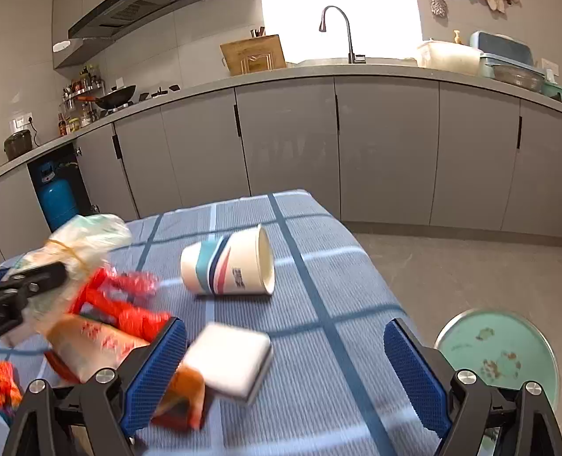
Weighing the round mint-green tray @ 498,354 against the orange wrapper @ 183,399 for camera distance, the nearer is the orange wrapper.
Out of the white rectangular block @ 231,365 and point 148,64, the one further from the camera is point 148,64.
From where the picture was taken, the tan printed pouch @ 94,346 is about 15.9 cm away.
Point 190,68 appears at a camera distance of 158.1 cm.
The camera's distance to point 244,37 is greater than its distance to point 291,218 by 99.4 cm.
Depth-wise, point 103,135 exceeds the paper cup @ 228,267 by 110.0 cm.
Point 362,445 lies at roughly 12.5 cm from the camera.
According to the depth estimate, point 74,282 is 15.7 cm from the camera.
